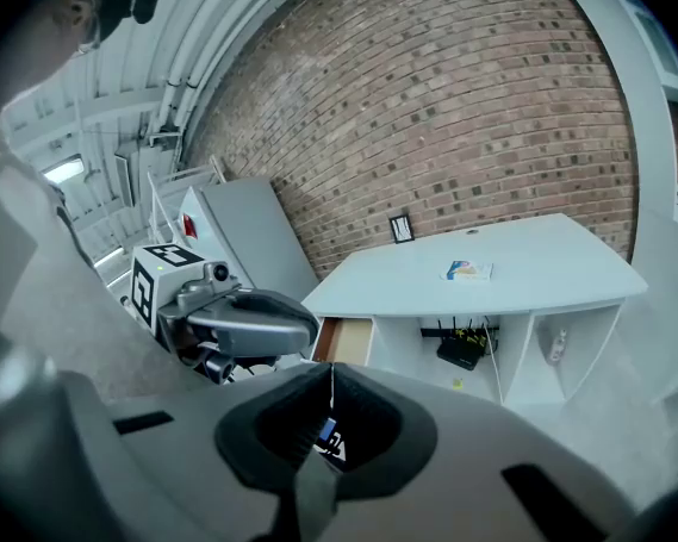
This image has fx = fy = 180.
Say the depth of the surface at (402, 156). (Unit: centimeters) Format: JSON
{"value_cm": 80.0}

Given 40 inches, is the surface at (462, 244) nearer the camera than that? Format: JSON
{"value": true}

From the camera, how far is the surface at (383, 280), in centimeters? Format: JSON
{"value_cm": 72.1}

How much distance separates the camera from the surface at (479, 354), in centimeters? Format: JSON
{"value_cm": 85.0}

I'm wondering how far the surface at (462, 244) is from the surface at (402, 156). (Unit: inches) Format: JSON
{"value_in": 20.4}

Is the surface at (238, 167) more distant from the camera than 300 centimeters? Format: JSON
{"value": false}

